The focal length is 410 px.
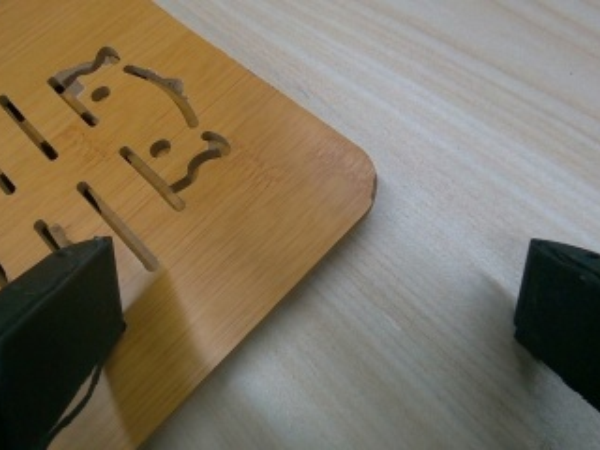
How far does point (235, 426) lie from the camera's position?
0.307ft

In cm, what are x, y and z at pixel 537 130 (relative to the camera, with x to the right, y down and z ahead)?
(6.8, -2.7, 11.9)

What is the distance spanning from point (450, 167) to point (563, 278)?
50mm

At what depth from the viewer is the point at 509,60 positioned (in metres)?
0.130

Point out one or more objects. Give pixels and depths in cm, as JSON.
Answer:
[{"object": "board", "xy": [117, 169], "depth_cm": 9.8}]

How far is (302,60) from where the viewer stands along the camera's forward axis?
13.6 centimetres

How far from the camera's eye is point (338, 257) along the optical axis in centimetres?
10.8

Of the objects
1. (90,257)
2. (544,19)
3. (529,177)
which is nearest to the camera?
(90,257)

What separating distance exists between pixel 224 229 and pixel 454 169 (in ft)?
0.220

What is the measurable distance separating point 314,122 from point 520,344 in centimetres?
7.1

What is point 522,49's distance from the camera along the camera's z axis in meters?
0.131

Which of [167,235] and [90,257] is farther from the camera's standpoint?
[167,235]

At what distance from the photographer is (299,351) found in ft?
0.326

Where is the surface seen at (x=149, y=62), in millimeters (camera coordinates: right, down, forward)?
(-42, -46, 112)

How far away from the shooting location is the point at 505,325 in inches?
3.89

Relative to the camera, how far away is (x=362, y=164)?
3.88 inches

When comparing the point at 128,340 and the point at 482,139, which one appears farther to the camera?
the point at 482,139

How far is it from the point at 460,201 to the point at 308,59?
0.068m
